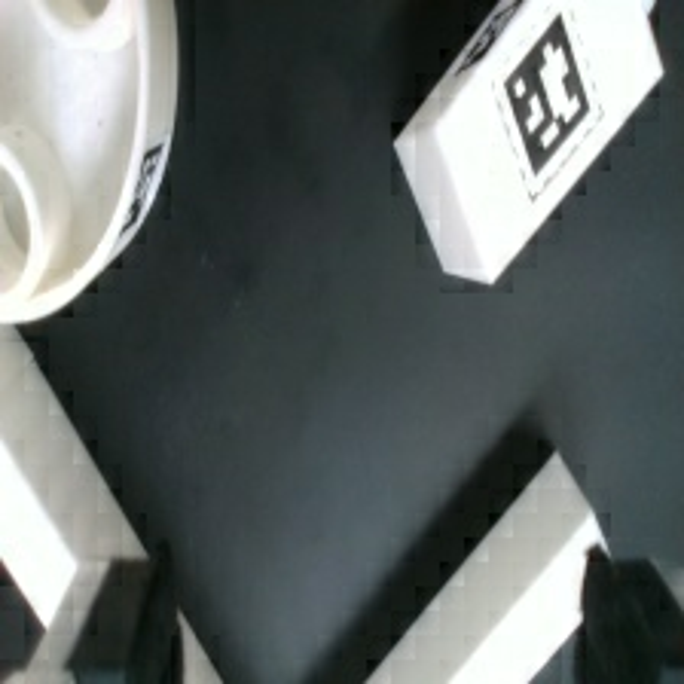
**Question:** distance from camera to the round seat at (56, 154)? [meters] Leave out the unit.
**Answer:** 0.170

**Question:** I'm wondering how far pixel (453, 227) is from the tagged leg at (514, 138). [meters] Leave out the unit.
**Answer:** 0.025

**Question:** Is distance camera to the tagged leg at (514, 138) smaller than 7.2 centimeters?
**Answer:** no

